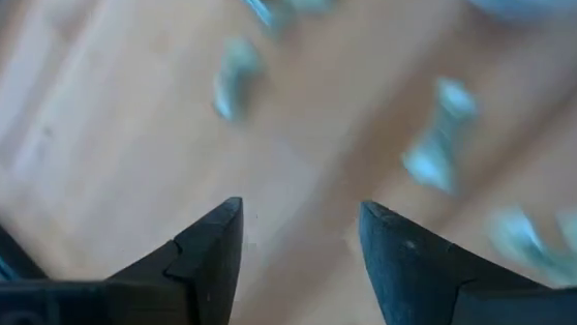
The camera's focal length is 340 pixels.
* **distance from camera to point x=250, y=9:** 23.2 centimetres
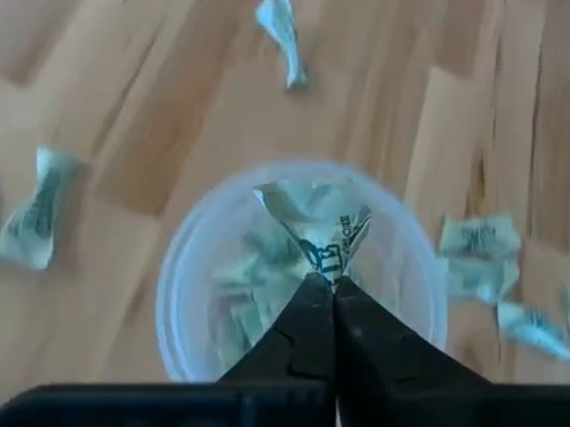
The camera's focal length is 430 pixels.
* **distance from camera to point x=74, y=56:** 24.5 centimetres
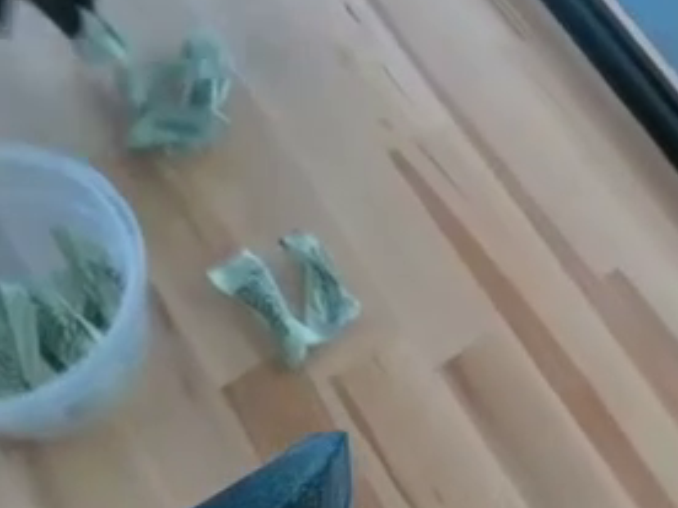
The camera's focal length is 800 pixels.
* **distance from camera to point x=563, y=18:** 47.5 centimetres
